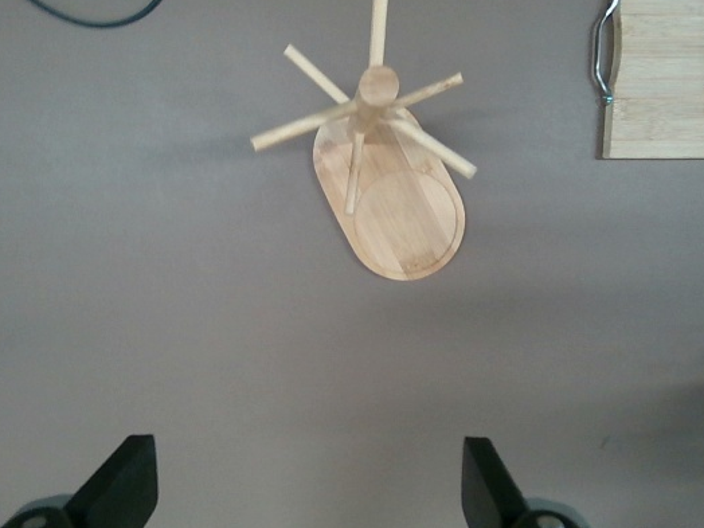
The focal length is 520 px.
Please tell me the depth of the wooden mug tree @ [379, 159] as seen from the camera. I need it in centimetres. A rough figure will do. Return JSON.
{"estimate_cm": 60}
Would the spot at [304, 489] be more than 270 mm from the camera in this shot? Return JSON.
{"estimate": true}
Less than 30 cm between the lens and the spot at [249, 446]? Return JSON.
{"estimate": false}
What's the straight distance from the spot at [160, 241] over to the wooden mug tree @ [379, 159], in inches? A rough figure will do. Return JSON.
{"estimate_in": 11}
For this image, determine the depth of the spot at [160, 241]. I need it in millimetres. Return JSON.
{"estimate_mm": 606}
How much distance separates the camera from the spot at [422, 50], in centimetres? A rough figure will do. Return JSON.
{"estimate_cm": 59}
